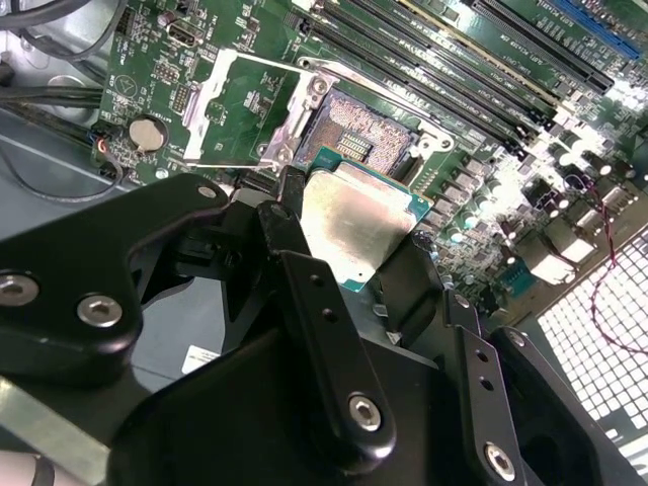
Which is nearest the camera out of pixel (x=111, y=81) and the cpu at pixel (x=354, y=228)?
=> The cpu at pixel (x=354, y=228) is closer.
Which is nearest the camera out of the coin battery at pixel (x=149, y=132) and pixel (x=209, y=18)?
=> Pixel (x=209, y=18) is closer.
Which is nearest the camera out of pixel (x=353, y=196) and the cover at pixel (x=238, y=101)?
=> Pixel (x=353, y=196) is closer.
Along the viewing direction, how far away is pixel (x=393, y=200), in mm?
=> Somewhere near 150 mm.
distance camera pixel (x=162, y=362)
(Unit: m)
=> Close to 0.185 m.
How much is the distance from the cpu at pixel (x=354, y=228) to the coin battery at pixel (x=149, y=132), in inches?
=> Approximately 6.0 in.
